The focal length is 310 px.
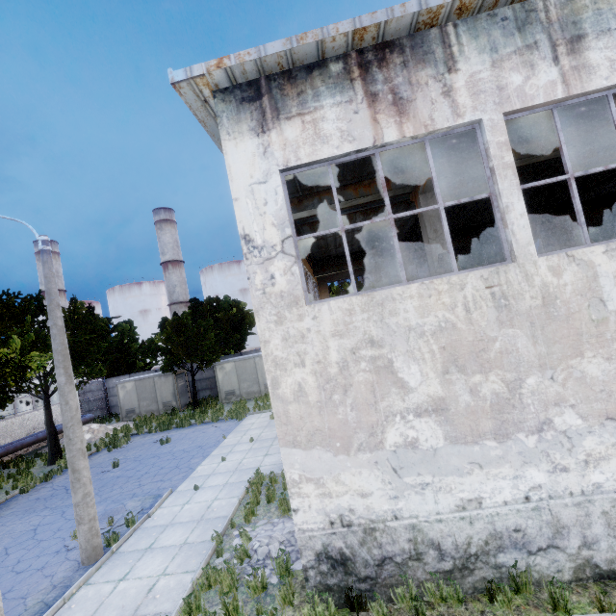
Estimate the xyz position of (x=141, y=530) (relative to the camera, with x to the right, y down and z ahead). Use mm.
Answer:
(-4986, 6652, 9195)

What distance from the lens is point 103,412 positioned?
101 feet

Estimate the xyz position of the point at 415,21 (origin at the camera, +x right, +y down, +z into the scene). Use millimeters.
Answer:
(1893, -5052, 5434)

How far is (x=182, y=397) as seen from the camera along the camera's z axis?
2675cm

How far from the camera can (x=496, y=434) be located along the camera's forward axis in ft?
17.3

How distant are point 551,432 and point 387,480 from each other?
2.86m

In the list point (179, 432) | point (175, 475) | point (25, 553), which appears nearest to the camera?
point (25, 553)

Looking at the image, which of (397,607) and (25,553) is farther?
(25,553)

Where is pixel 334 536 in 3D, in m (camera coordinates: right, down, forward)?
(0.47, 4.08, 5.50)

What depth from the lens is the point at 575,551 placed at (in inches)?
200

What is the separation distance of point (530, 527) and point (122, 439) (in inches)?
834

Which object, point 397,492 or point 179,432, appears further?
point 179,432

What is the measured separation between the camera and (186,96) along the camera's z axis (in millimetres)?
6074

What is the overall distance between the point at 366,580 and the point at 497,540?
2351 millimetres

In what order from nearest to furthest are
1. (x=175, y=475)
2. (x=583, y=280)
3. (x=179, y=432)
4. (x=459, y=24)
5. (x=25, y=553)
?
(x=583, y=280) < (x=459, y=24) < (x=25, y=553) < (x=175, y=475) < (x=179, y=432)

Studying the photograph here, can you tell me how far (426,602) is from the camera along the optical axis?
17.3ft

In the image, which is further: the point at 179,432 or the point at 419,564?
the point at 179,432

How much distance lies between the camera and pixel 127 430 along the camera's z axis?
2189cm

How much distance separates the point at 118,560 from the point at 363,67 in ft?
41.8

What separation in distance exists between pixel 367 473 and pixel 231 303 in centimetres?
2768

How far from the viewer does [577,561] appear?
16.6 ft

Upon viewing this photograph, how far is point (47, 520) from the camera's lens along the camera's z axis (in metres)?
11.1

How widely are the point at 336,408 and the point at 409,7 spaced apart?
7062 millimetres
